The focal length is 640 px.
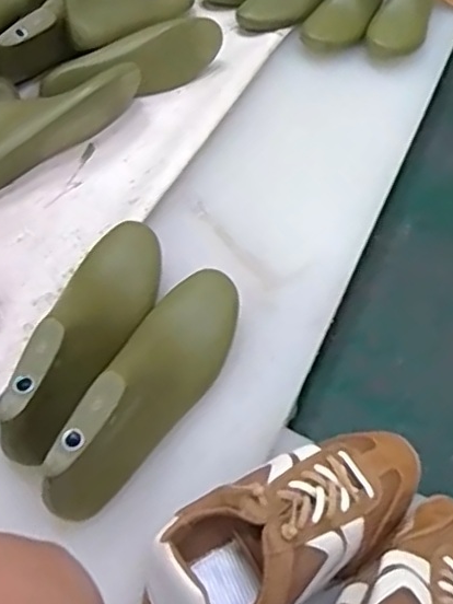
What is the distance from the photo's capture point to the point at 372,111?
2.814 ft

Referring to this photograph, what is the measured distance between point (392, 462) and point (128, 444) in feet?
0.70

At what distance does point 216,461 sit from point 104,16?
0.59m

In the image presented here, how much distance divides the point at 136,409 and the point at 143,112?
445 mm

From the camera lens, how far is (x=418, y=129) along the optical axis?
2.940ft

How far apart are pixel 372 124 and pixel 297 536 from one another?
1.852 feet

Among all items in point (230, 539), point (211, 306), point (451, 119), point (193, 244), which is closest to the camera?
point (230, 539)

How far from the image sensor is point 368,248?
76.8 centimetres

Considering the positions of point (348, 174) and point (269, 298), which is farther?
point (348, 174)

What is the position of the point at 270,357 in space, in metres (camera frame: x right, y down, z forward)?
(0.043, 0.051, 0.636)

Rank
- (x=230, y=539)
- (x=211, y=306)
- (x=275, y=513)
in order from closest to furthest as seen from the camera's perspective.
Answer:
(x=275, y=513)
(x=230, y=539)
(x=211, y=306)

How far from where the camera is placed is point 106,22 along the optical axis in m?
0.82

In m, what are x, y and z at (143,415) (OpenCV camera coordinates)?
(-0.067, 0.090, 0.547)

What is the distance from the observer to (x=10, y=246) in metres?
0.69

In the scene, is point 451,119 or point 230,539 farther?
point 451,119

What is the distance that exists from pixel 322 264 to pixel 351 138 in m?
0.22

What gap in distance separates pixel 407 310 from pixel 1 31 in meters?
0.58

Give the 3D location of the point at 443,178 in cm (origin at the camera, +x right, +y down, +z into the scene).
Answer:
(29.4, -16.7, 85.0)

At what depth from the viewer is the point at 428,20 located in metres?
0.94

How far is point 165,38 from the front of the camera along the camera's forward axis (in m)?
0.81

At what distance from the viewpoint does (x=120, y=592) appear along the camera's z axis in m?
0.52

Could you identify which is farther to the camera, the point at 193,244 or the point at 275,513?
the point at 193,244

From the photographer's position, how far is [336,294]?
2.266 ft
